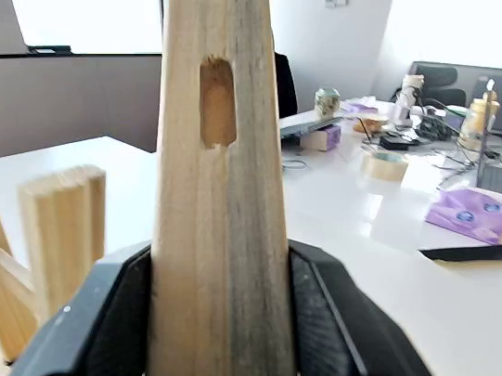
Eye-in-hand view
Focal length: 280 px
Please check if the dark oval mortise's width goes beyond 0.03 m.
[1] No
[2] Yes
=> [1]
